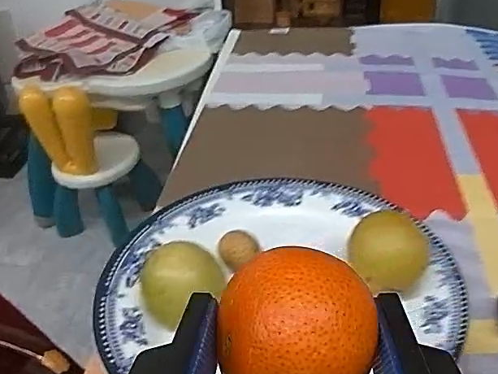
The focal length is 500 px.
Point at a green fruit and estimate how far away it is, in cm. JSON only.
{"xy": [179, 267], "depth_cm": 25.8}
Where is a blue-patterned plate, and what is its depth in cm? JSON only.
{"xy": [283, 211], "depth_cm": 35.7}
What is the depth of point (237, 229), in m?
0.313
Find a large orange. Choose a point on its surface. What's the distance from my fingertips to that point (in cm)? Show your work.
Where the fingertips would meet: at (292, 310), depth: about 13.1 cm
Large orange: at (296, 315), depth: about 9.5 cm
Ahead = object depth - fingertip depth = 9.5 - 13.1 = -3.6 cm
Right of the fingertips: about 0.1 cm
Down from the fingertips: about -0.9 cm
Straight-line distance = sqrt(ahead^2 + right^2 + down^2) = sqrt((-3.6)^2 + 0.1^2 + (-0.9)^2) = 3.7 cm
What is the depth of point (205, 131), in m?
0.468
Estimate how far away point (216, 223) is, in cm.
34.5
